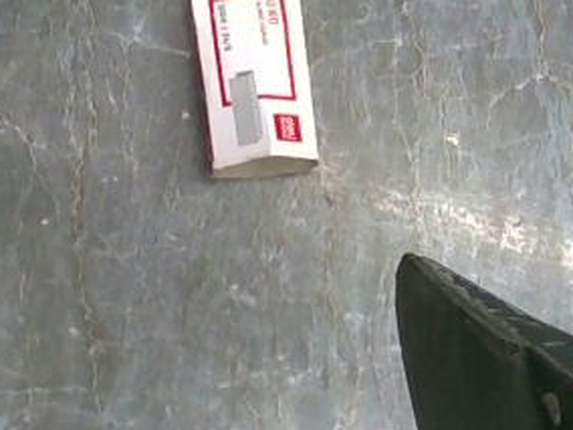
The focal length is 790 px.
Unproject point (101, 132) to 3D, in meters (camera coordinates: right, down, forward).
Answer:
(-0.067, -0.030, 0.279)

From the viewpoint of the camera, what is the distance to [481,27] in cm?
30.2

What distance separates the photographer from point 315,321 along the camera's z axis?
0.280 meters

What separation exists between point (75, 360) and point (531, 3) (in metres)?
0.212

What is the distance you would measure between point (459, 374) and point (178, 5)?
20.6cm

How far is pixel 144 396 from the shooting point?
26.9cm

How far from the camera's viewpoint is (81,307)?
27.0 cm

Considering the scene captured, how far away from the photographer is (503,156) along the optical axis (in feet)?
0.971

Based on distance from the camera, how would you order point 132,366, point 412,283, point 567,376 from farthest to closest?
point 132,366, point 412,283, point 567,376

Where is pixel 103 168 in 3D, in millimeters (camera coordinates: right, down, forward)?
(-65, -17, 277)

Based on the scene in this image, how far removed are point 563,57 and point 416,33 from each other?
5.5 centimetres

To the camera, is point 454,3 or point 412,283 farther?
point 454,3

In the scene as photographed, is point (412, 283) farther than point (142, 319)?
No

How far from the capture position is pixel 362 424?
27.7cm

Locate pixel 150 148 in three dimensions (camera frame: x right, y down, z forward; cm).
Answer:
(-4.9, -2.4, 28.0)

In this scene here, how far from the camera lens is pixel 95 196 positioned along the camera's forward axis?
275 millimetres

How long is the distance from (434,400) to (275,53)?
166 mm

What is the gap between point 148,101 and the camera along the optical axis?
0.282m

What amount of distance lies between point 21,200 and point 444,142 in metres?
0.153

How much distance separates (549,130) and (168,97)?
139mm

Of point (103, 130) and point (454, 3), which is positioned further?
point (454, 3)

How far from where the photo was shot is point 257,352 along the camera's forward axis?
0.276 meters

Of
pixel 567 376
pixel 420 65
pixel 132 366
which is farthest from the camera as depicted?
pixel 420 65
